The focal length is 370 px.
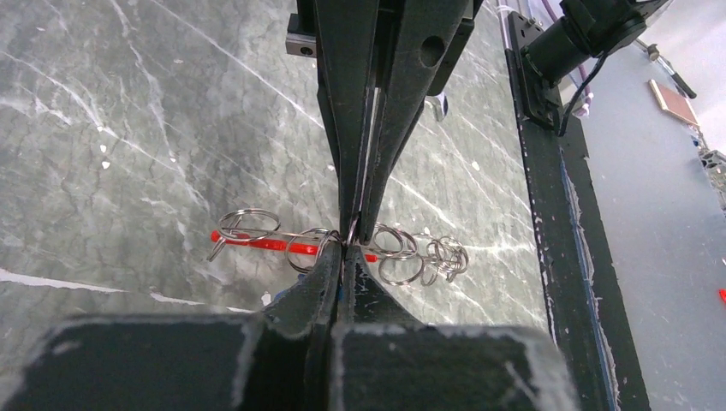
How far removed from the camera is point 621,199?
48.0 cm

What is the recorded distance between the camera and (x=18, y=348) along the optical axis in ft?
0.54

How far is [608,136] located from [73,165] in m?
0.62

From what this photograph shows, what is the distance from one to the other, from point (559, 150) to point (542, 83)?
0.10 metres

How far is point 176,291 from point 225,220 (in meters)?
0.05

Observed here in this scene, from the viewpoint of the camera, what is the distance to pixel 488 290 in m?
0.31

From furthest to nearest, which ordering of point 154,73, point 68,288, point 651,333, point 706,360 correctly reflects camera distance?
point 706,360
point 651,333
point 154,73
point 68,288

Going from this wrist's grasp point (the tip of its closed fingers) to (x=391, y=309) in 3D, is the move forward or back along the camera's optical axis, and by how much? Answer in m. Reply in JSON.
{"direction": "back", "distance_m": 0.067}

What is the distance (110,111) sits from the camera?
22.4 cm

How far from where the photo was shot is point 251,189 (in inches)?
9.76

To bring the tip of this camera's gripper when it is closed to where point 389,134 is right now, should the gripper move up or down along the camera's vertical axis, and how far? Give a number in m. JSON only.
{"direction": "up", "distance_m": 0.043}

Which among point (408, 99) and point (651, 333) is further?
point (651, 333)

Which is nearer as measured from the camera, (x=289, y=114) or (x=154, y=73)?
(x=154, y=73)

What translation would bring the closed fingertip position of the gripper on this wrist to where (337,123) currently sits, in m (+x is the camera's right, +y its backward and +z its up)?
(-0.002, 0.021, 0.047)

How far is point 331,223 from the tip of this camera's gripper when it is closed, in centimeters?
11.9

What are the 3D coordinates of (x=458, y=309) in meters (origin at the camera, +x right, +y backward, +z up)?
(0.076, -0.291, -0.080)

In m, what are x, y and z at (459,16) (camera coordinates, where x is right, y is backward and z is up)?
(0.029, -0.111, 0.058)

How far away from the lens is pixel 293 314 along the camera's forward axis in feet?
0.26

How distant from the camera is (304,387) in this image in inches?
2.14

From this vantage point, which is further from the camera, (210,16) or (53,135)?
(210,16)

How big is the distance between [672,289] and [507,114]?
0.30 metres

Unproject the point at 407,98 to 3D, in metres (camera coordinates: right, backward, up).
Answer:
(0.015, -0.125, 0.037)

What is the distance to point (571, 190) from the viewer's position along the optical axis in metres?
0.43

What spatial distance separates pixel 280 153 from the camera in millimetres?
269

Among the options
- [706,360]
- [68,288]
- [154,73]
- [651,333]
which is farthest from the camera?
[706,360]

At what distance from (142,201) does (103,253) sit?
0.04m

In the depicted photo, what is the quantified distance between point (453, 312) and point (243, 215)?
173 mm
